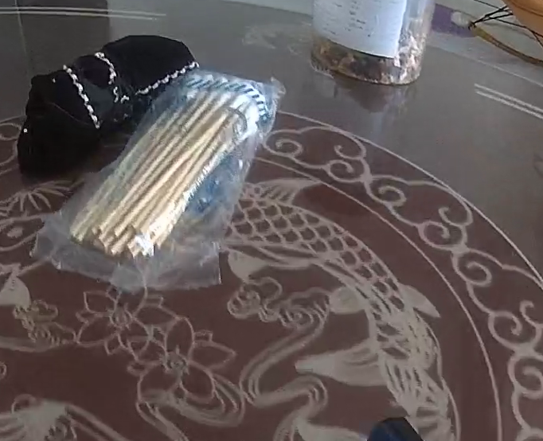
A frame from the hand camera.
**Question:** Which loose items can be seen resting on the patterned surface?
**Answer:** a bag of thin sticks, a black cloth item, a clear labelled container

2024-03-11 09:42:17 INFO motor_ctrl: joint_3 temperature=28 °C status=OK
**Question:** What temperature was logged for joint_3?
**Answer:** The logged temperature for joint_3 was 28 °C.

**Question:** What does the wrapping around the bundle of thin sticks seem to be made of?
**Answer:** It seems to be made of clear, thin plastic.

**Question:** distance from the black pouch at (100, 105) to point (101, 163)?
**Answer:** 3.0 centimeters

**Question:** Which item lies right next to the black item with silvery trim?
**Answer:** the clear bag of sticks

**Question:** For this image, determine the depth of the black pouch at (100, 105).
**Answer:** 21.3 centimeters

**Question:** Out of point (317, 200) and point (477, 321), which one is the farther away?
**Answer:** point (317, 200)

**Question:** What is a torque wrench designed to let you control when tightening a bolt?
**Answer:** It lets you control how much torque, or turning force, is applied to the bolt.

